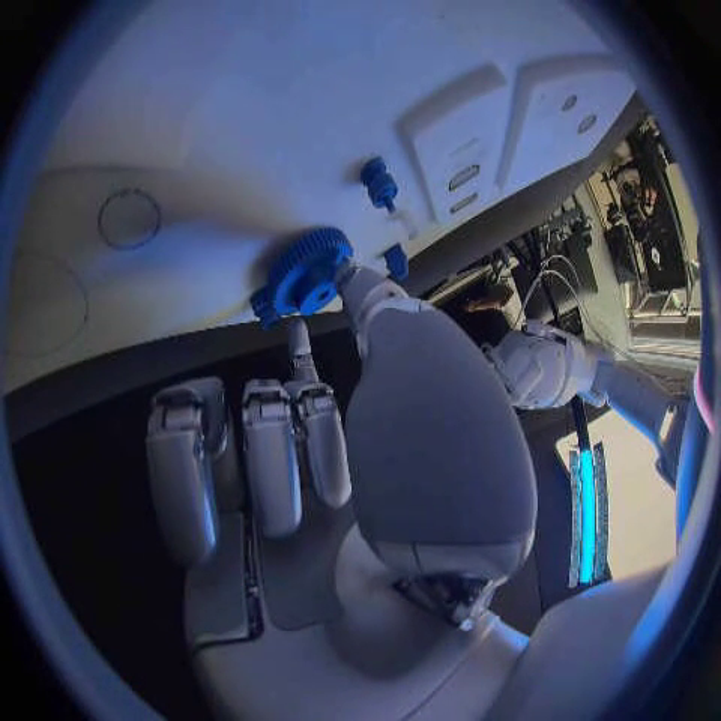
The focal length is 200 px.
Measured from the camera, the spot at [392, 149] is 79 mm away.
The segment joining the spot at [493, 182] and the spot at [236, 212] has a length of 194 mm.
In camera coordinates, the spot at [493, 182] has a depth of 125 mm.
